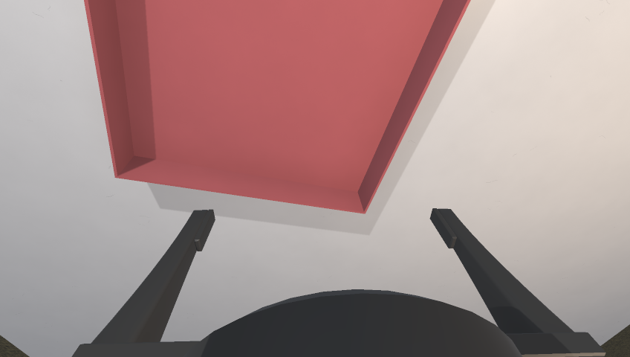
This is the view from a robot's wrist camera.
Prompt: How distant is the spot at pixel x=593, y=337 from the tray at x=265, y=91? Answer in a sentence.
Response: The direct distance between the tray at x=265, y=91 and the spot at pixel x=593, y=337 works out to 84.6 cm.

Prompt: Work out how far the tray at x=265, y=91 is from the camera's viewpoint. Answer in a sentence.
Response: In camera coordinates, the tray at x=265, y=91 has a depth of 23.6 cm.

Prompt: what depth is the spot at pixel x=361, y=137 at
Answer in a sentence.
Response: The spot at pixel x=361, y=137 lies at roughly 26.9 cm from the camera.

Prompt: What's the z-distance of the spot at pixel x=239, y=80 from the camera? Answer in a sentence.
Response: From where the picture was taken, the spot at pixel x=239, y=80 is about 22.9 cm away.

Prompt: How much distance lies between the spot at pixel x=40, y=167 and the spot at pixel x=239, y=80, point to point? Answer in a sentence.
Response: The estimated distance from the spot at pixel x=239, y=80 to the spot at pixel x=40, y=167 is 21.0 cm.

Prompt: Now determine: the spot at pixel x=593, y=337 or the spot at pixel x=81, y=331, which is farther from the camera? Answer in a sentence.
Response: In this photo, of the spot at pixel x=593, y=337 and the spot at pixel x=81, y=331, the more distant one is the spot at pixel x=593, y=337.

